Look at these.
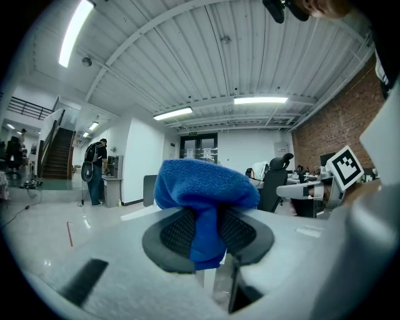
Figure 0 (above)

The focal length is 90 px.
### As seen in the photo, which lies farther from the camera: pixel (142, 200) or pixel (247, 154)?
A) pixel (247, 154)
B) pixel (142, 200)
A) pixel (247, 154)

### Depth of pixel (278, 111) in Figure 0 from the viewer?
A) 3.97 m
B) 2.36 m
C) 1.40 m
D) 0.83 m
B) 2.36 m

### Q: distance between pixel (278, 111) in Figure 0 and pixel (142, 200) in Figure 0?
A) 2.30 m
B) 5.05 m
B) 5.05 m

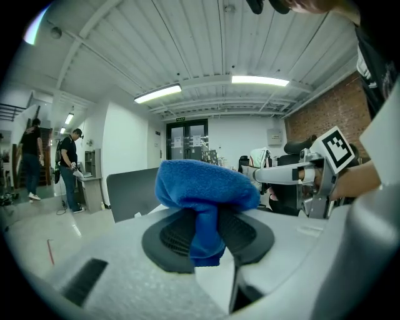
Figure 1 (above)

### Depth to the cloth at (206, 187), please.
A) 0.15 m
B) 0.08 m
B) 0.08 m

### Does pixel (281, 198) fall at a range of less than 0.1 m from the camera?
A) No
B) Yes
A) No

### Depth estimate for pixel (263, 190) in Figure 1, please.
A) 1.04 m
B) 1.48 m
B) 1.48 m

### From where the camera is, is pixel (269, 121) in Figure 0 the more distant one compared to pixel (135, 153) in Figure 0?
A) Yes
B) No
A) Yes

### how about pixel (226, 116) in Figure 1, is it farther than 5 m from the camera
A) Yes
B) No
B) No

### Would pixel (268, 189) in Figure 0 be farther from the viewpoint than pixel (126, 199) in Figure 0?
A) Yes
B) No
B) No

